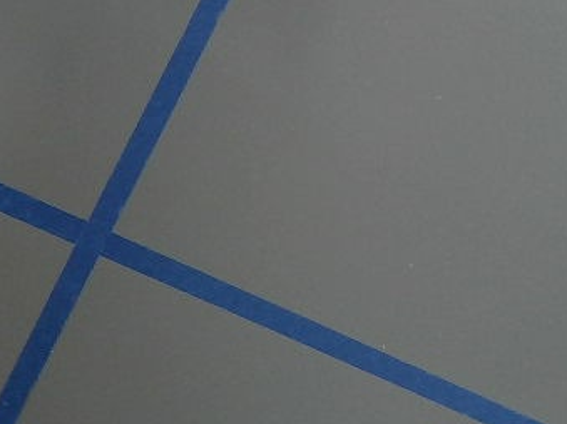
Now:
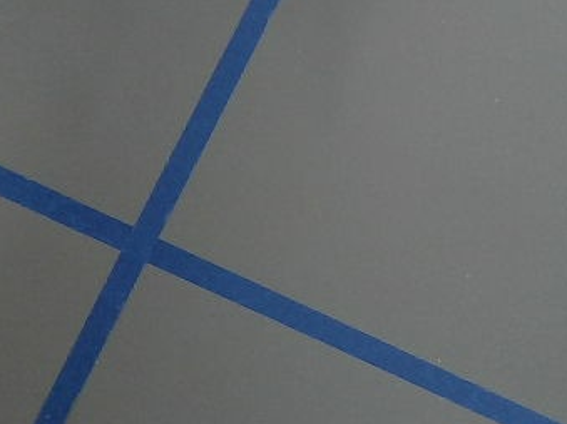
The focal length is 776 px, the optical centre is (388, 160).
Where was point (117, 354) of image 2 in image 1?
[73, 344]
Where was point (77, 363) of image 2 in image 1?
[34, 352]
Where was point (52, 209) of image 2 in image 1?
[8, 205]
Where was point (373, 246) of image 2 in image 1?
[320, 238]
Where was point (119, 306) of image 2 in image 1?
[74, 297]
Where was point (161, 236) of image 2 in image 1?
[114, 230]
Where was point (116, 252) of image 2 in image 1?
[70, 246]
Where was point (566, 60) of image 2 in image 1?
[505, 59]
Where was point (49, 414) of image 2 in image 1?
[7, 402]
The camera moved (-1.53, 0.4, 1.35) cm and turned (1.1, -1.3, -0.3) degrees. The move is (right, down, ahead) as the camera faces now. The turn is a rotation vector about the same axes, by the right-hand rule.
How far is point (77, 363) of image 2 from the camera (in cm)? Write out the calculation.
Match in image 1: (34, 352)
Lens distortion: small
Corrected for the turn = (34, 352) rotated by (-1.1, 1.3, 0.3) degrees = (52, 364)
Parallax in x = 52 - 77 = -25 px
Pixels from centre = 52 - 388 = -336 px
Depth = (focal length * move right - pixels from centre * move ahead) / parallax = (776 * (-1.53) - (-336) * 1.35) / (-25) = (-1187.28 - (-453.6)) / (-25) = -733.68 / (-25) = 29.3 cm
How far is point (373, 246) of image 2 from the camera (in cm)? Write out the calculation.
Match in image 1: (320, 238)
Lens distortion: small
Corrected for the turn = (320, 238) rotated by (-1.1, 1.3, 0.3) degrees = (337, 253)
Parallax in x = 337 - 373 = -36 px
Pixels from centre = 337 - 388 = -51 px
Depth = (focal length * move right - pixels from centre * move ahead) / parallax = (776 * (-1.53) - (-51) * 1.35) / (-36) = (-1187.28 - (-68.85)) / (-36) = -1118.43 / (-36) = 31.1 cm
